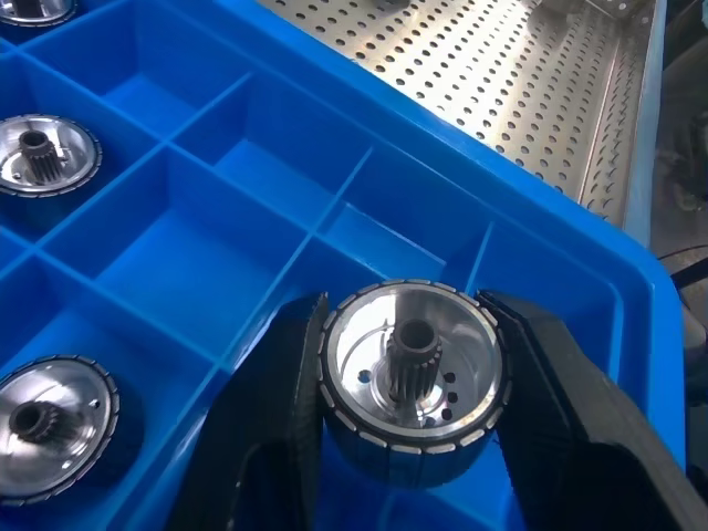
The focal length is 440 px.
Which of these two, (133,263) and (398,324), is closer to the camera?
(398,324)

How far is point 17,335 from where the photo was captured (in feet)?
0.401

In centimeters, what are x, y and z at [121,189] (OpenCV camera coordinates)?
(-7.6, -2.6, 13.8)

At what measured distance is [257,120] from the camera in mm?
184

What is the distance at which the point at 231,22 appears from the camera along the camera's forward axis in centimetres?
16.4

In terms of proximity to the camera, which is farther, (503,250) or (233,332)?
(503,250)

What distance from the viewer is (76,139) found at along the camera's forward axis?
0.476ft

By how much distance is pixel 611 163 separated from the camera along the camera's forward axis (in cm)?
30.2

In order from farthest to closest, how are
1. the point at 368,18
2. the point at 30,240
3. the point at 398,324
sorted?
the point at 368,18 > the point at 30,240 > the point at 398,324

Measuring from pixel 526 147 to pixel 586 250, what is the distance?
0.163 meters

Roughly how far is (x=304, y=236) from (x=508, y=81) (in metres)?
0.277

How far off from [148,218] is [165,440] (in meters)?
0.084

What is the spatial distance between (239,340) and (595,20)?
21.29 inches

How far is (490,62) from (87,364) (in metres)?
0.351

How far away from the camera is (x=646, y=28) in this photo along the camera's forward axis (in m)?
0.440

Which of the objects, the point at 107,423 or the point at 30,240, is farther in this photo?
the point at 30,240

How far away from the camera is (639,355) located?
0.465 feet

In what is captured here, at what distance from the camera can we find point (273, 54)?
16.6 cm

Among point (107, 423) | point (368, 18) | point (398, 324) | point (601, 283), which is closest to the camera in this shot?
point (398, 324)

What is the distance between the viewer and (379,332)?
92 mm

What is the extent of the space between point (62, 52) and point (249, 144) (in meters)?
0.074

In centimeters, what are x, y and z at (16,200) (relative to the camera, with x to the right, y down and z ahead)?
(-10.6, -2.2, 13.4)

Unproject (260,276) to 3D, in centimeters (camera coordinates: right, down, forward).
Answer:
(-3.6, 0.3, 16.5)
